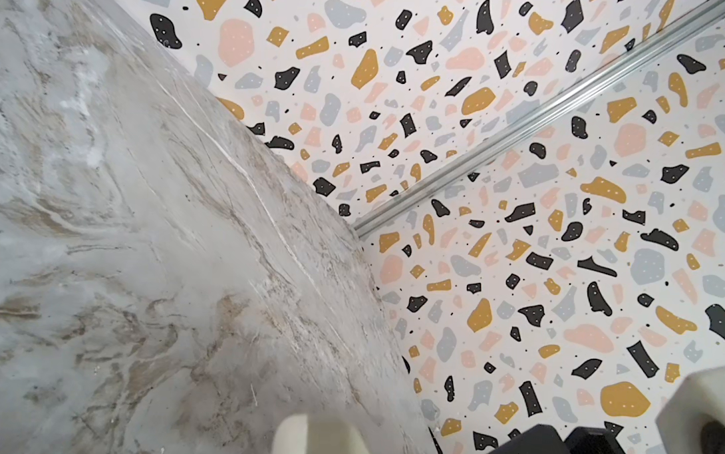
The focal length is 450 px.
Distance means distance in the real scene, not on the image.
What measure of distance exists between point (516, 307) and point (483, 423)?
0.669 feet

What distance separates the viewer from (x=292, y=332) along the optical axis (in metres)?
0.473

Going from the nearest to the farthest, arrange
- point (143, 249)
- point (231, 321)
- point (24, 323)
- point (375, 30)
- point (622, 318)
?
point (24, 323), point (143, 249), point (231, 321), point (375, 30), point (622, 318)

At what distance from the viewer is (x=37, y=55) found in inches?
12.58

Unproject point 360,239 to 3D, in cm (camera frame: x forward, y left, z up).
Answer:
(101.8, 0.9, -3.1)

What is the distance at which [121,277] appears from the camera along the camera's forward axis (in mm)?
287

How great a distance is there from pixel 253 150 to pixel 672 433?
0.580m

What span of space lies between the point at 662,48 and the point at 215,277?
91.3 cm

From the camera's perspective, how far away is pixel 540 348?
80.9 cm

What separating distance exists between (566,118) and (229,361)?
32.74 inches

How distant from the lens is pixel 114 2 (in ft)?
1.549

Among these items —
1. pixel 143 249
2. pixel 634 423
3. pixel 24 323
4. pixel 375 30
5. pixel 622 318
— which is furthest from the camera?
pixel 622 318

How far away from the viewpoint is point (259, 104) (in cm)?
69.1

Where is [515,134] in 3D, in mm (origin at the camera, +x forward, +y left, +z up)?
(946, -304, 170)

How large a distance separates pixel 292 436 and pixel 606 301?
0.848 metres

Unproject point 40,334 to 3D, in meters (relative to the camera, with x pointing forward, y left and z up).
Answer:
(0.218, 0.167, -0.052)

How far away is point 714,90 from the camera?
0.853 metres

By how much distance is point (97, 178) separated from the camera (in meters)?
0.313

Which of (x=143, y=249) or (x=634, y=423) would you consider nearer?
(x=143, y=249)

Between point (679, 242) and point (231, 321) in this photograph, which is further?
point (679, 242)

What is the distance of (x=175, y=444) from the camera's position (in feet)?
0.854

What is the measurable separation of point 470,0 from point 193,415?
650 mm
